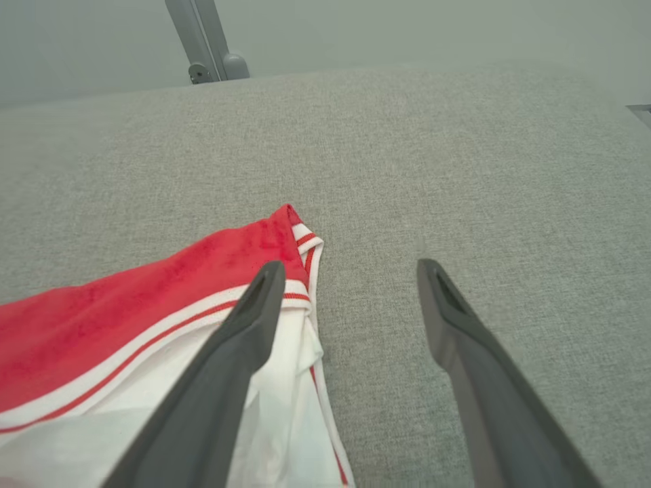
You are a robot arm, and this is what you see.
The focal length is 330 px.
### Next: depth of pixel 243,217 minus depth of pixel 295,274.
Estimated 3.5 cm.

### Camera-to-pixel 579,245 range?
About 19.1 cm.

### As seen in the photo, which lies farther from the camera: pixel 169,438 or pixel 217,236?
I'd go with pixel 217,236.

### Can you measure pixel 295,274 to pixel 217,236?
The distance is about 5.5 cm.

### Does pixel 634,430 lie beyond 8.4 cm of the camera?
yes

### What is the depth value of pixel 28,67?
About 57.0 cm.

